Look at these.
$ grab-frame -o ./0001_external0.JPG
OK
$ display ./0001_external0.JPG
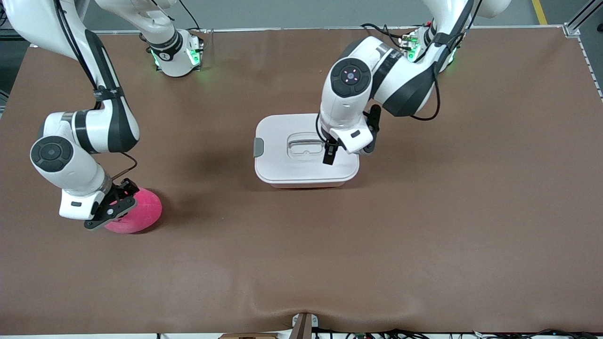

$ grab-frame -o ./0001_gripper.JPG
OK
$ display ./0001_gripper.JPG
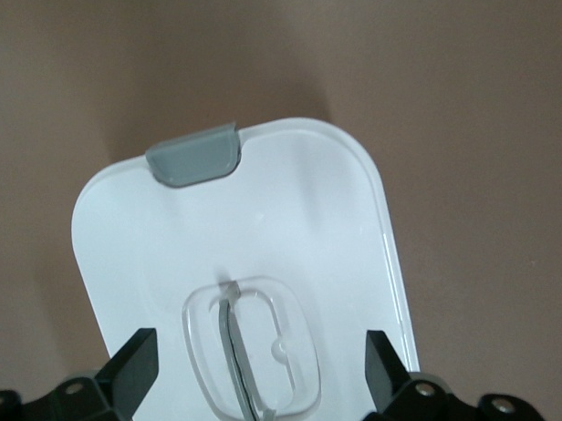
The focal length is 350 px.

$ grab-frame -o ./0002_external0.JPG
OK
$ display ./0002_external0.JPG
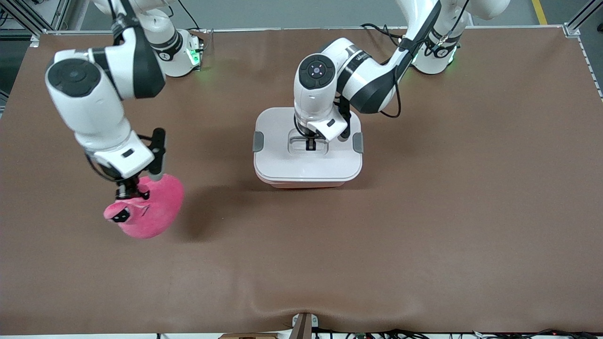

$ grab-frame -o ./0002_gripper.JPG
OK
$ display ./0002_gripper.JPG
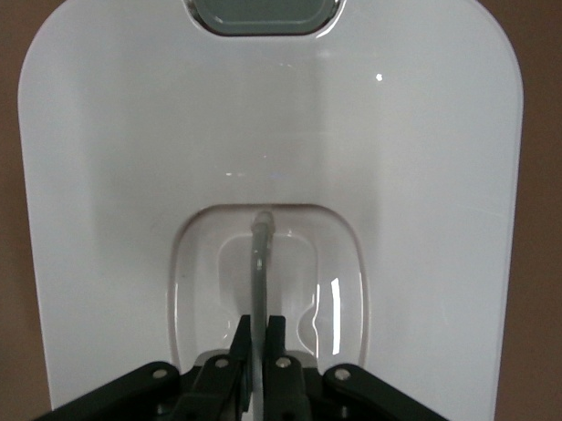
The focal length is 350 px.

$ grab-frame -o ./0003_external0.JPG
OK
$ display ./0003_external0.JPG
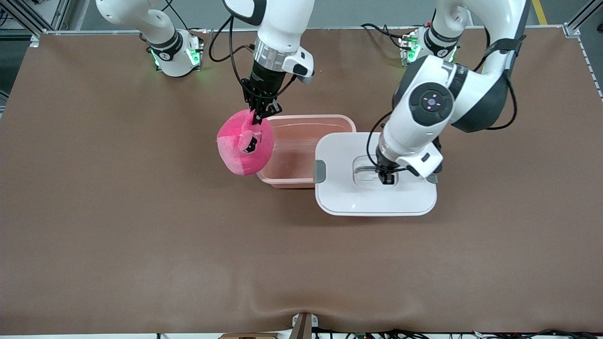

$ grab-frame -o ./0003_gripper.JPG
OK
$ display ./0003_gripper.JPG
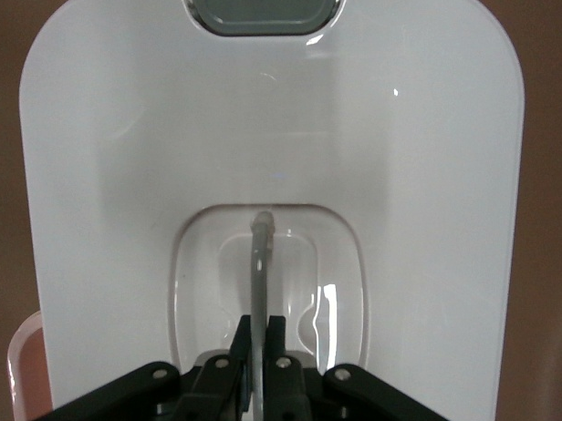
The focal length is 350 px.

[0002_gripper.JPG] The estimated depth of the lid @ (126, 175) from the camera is 0.19 meters.
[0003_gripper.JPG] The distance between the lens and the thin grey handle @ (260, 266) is 0.16 meters.
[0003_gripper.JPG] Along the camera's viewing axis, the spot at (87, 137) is 0.16 meters out.
